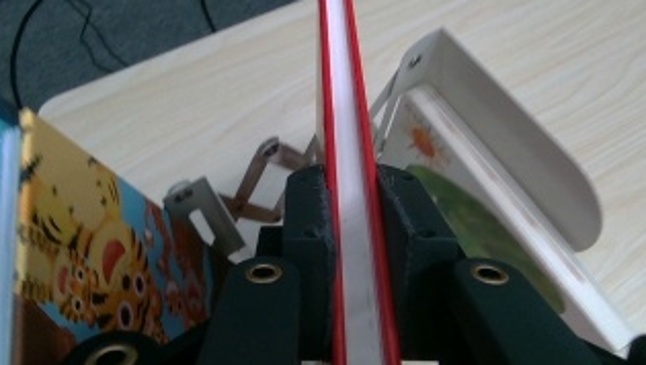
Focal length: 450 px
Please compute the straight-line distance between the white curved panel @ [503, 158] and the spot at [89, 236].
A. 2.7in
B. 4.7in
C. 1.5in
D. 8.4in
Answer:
D
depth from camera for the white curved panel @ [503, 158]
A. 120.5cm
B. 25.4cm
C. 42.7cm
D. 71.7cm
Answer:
B
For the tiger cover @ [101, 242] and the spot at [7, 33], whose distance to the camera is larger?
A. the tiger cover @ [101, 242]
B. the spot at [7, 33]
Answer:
B
